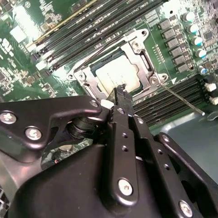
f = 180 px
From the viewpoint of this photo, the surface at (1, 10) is 17.6 centimeters away.
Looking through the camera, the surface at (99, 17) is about 17.7 centimeters away.
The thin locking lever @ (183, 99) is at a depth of 17.1 centimeters.
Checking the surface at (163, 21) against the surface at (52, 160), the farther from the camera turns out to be the surface at (52, 160).
